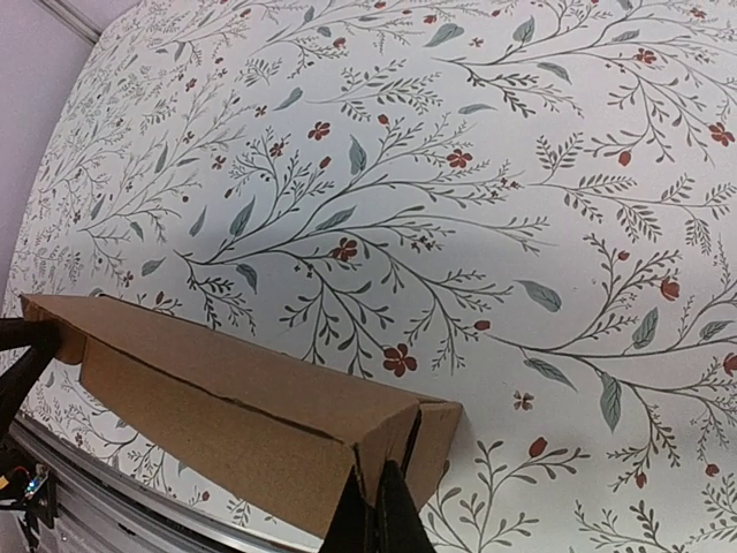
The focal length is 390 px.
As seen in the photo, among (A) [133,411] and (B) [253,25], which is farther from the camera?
(B) [253,25]

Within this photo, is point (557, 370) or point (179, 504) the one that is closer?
point (557, 370)

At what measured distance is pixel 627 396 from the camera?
0.532 feet

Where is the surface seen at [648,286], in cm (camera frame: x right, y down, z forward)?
(14.7, 0.6, 17.1)

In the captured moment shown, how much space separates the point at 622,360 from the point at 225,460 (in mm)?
186

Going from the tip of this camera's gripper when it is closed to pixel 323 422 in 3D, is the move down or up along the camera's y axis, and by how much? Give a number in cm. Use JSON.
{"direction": "up", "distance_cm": 1.9}

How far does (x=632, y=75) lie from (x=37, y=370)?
0.390 meters

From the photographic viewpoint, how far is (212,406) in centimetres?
12.6

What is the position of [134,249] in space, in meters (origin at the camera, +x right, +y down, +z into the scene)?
(-0.214, -0.023, 0.312)

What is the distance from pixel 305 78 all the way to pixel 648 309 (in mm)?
291

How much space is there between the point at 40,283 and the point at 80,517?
0.289 meters

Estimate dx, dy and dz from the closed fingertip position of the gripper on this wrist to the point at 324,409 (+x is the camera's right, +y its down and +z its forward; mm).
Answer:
(-13, -19, 0)

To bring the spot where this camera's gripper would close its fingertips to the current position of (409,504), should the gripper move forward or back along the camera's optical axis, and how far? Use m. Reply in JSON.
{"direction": "back", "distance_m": 0.023}

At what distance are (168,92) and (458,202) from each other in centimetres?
34.9

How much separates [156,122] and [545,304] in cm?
40.1

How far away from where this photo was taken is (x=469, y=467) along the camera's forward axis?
18.1 cm

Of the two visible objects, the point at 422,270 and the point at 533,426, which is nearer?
the point at 533,426

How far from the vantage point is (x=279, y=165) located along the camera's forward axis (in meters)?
0.273

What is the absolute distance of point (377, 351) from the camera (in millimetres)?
214

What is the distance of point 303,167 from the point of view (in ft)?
0.868

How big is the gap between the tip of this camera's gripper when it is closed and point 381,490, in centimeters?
1.4

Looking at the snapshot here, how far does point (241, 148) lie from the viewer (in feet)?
0.962

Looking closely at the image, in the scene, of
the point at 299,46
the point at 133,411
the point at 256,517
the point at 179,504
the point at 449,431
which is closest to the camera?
the point at 133,411

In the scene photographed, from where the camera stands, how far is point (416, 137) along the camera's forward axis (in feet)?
0.788

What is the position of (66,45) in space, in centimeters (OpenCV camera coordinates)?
(-61.0, -45.9, 53.0)

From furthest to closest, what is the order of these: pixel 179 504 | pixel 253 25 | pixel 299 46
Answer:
1. pixel 253 25
2. pixel 299 46
3. pixel 179 504

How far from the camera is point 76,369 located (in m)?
0.309
